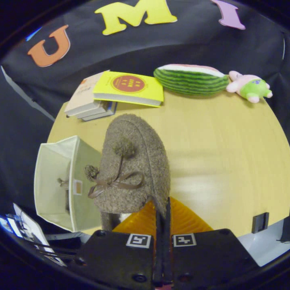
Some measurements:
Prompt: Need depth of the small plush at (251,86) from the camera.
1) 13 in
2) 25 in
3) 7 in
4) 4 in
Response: 1

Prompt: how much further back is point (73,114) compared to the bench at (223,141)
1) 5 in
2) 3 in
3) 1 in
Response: 1

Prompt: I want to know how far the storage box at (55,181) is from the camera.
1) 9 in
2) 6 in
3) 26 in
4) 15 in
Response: 4

